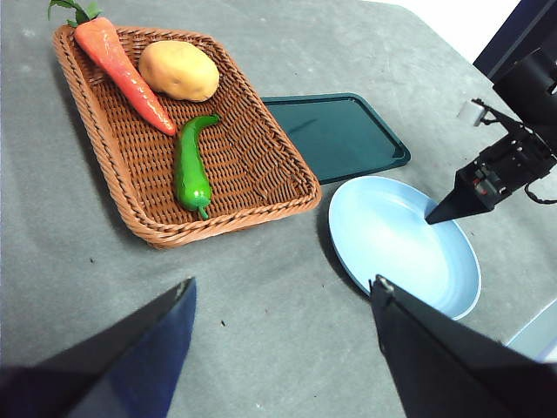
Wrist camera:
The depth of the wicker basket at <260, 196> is 0.436 meters.
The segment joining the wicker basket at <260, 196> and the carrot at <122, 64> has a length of 0.195 meters.
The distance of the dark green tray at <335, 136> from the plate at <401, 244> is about 0.188 meters.
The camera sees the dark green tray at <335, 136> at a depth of 0.577 meters.
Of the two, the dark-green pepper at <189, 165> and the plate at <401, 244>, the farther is the plate.
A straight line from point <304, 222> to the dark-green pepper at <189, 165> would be 0.145 meters long.
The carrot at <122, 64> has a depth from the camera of 0.407 meters.
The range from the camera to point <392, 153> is 0.606 meters.
